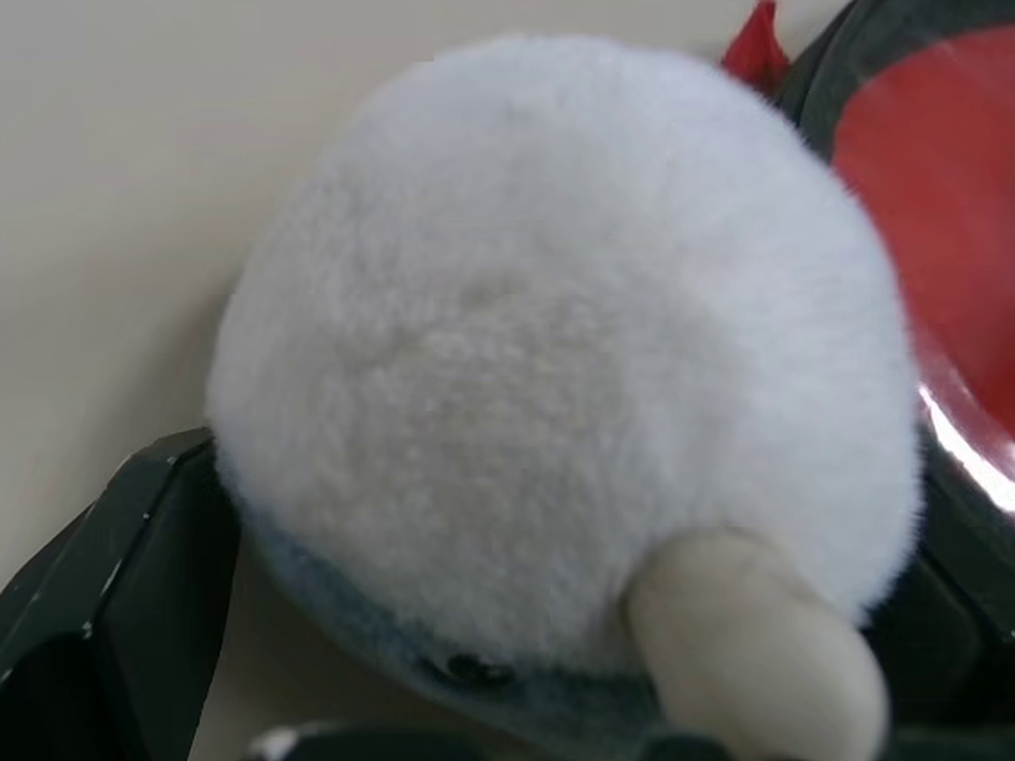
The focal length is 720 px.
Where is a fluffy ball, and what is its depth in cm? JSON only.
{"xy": [560, 400], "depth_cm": 5.7}
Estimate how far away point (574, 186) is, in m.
0.062
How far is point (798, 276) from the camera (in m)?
0.064
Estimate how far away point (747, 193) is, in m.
0.065
